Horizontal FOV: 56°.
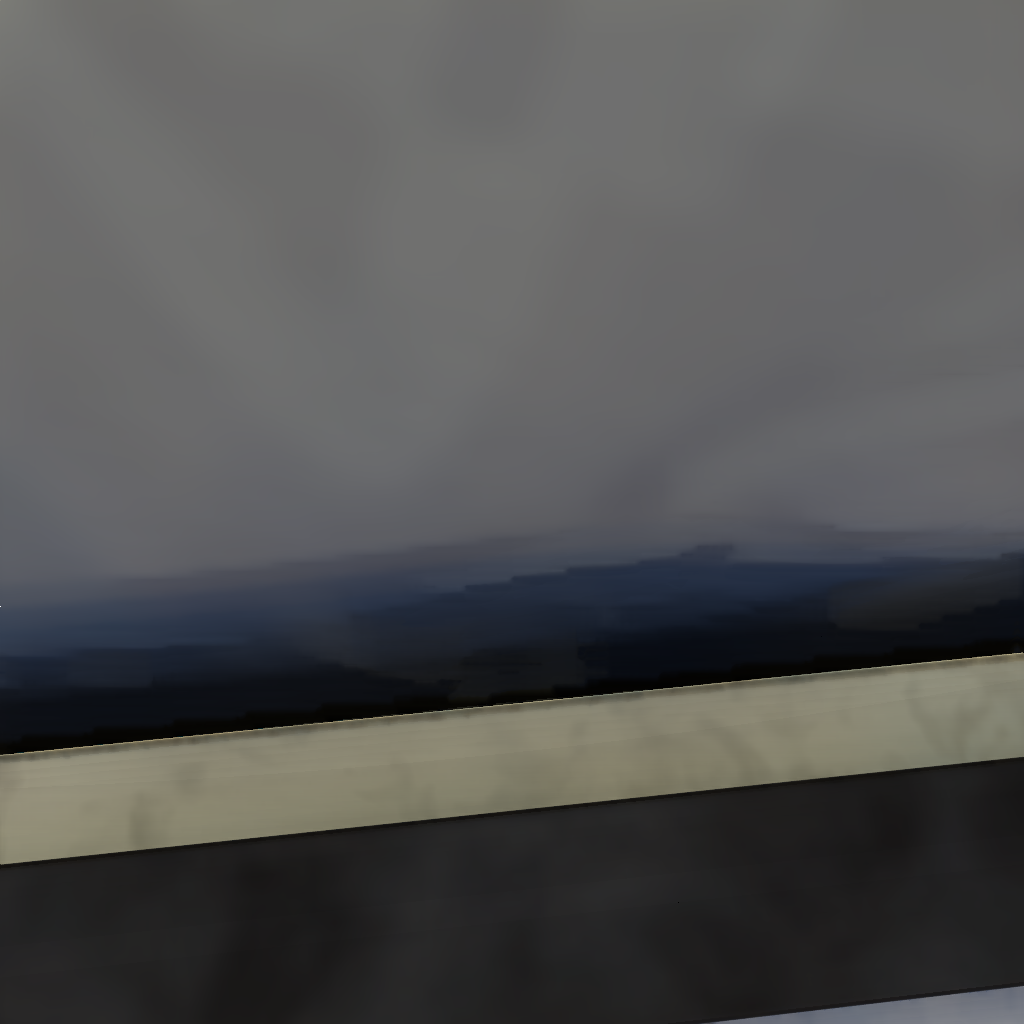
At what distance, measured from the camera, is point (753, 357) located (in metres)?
0.18

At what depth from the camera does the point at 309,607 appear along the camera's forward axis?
0.29 m

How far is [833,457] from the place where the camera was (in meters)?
0.22

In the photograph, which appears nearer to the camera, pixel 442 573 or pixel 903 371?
pixel 903 371

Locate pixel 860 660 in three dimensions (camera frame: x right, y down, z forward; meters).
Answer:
(0.163, 0.069, 0.449)

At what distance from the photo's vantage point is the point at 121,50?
100 millimetres

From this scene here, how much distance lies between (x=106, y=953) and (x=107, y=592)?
9.1cm

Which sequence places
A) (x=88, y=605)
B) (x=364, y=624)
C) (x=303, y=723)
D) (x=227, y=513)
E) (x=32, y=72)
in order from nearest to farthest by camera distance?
1. (x=32, y=72)
2. (x=227, y=513)
3. (x=88, y=605)
4. (x=364, y=624)
5. (x=303, y=723)

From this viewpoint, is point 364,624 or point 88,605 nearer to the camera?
point 88,605

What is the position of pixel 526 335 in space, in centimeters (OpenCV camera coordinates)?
(0.2, -3.0, 16.3)

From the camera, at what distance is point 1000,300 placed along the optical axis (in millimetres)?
168

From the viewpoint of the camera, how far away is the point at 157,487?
198 mm

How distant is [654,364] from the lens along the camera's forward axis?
0.18 meters

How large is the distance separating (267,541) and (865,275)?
0.485ft

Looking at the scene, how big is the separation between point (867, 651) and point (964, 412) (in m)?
0.25

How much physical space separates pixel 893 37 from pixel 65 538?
0.19 m

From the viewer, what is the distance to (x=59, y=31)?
97mm

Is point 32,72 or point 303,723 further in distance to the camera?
point 303,723

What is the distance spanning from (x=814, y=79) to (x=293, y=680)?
306 mm

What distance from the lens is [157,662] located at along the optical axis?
32.7 centimetres

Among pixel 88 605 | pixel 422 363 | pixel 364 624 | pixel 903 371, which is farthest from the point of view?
pixel 364 624

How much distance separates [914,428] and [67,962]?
215 millimetres

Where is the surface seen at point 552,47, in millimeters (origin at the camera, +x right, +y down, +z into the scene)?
(5, -52, 108)
